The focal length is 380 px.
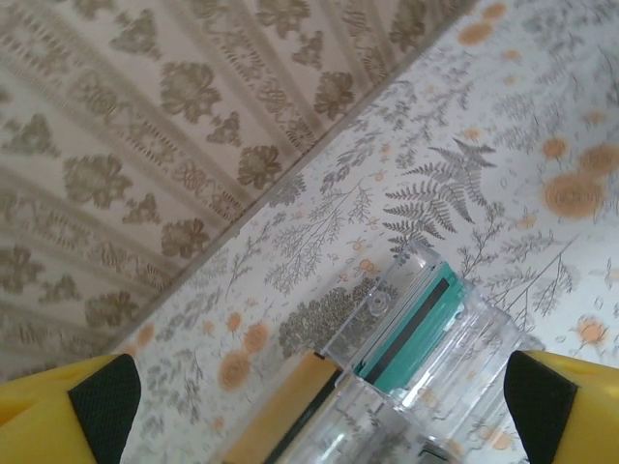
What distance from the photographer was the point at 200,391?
40.6 cm

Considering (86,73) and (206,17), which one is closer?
(86,73)

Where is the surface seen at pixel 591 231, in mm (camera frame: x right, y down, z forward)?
(229, -1, 307)

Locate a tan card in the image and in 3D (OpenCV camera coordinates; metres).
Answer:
[281, 407], at (-0.020, 0.113, 0.241)

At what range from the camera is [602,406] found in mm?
64

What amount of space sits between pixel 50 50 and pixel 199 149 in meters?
0.167

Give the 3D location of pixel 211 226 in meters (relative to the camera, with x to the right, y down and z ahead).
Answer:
(-0.142, -0.008, 0.526)

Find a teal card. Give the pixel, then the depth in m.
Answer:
[416,324], 0.252 m

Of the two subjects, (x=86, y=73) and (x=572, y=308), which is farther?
(x=86, y=73)

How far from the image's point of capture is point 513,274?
31.9cm

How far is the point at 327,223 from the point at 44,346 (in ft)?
1.330

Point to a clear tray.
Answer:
(455, 359)

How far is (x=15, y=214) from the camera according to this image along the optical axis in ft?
1.269

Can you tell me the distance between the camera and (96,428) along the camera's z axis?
79mm

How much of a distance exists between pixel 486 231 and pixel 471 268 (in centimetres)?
3.9

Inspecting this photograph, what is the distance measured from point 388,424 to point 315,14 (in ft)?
1.425

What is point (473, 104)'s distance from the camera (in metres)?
0.424

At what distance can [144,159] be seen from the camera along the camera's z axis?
42.6cm

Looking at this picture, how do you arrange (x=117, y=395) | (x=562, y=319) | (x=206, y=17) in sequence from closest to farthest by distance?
(x=117, y=395), (x=562, y=319), (x=206, y=17)

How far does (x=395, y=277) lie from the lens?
1.203 feet
